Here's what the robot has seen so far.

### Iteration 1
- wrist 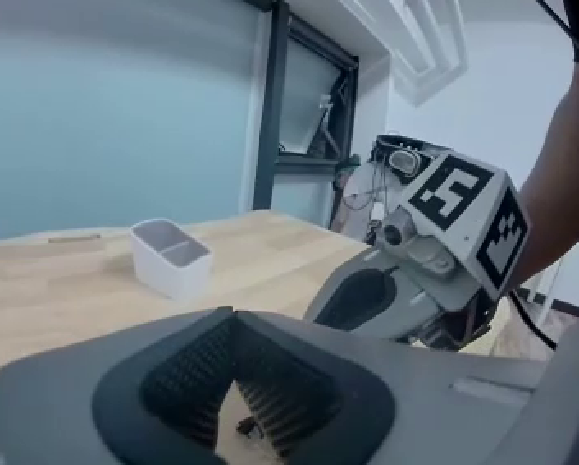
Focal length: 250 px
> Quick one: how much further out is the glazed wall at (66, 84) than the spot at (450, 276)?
roughly 36.4cm
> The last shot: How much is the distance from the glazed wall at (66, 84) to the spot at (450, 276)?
roughly 107.6cm

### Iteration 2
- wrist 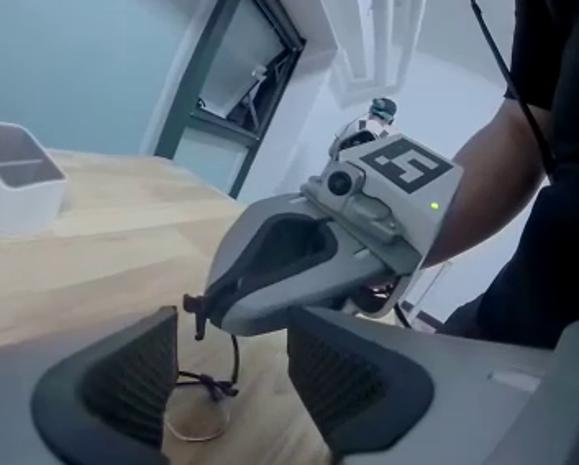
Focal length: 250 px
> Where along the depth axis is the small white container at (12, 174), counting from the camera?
roughly 17.1cm
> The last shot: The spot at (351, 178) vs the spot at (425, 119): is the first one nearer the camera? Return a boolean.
true
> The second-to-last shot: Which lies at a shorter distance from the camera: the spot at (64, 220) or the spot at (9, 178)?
the spot at (9, 178)
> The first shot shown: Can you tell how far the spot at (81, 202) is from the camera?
roughly 72.2cm
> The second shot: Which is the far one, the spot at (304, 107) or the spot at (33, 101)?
the spot at (304, 107)
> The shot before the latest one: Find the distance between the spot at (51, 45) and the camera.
roughly 43.3cm
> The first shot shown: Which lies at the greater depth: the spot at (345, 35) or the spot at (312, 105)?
the spot at (312, 105)
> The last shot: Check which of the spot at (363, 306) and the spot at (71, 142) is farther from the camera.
the spot at (71, 142)
